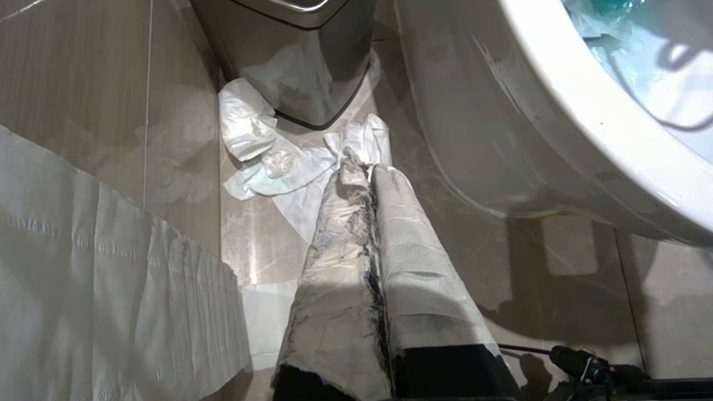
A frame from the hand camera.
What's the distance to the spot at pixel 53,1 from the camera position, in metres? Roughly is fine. 0.31
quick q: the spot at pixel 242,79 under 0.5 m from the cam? Nope.
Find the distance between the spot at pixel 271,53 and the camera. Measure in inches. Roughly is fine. 22
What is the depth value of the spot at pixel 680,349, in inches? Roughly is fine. 27
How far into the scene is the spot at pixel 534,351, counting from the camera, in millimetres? 667
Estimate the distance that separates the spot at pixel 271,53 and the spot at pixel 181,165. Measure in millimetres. 180
